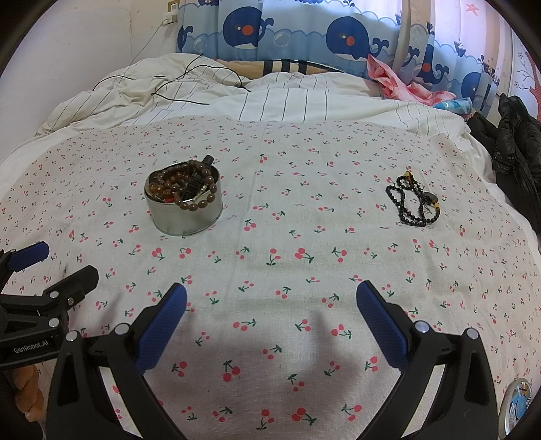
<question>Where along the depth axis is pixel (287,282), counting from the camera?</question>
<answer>179 mm</answer>
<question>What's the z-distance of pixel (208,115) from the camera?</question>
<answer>460 mm</answer>
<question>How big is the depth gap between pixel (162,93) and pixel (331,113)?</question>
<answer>95 mm</answer>
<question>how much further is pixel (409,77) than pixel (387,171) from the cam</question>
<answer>282 mm</answer>
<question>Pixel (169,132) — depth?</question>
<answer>407 mm</answer>
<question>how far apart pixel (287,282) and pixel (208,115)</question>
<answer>468 mm</answer>
